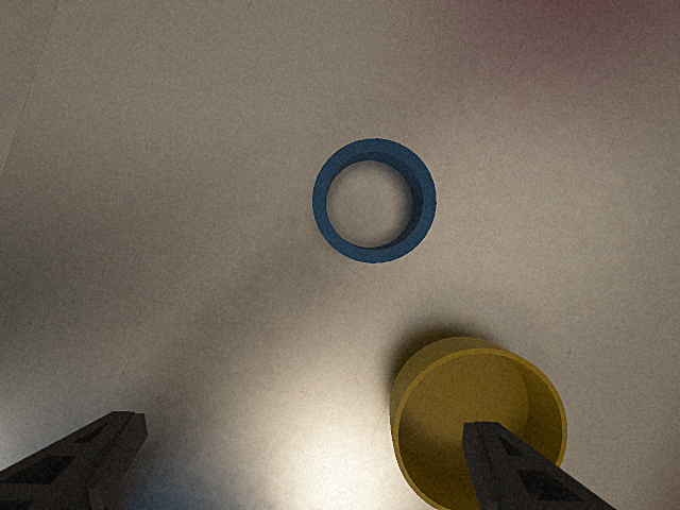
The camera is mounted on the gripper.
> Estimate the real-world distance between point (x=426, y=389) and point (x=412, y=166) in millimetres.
198
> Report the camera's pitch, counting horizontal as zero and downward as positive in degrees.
86
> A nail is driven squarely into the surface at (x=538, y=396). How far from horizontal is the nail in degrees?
5
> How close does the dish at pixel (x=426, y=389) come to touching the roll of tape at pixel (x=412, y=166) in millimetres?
83
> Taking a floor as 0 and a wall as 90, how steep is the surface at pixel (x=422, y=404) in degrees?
0
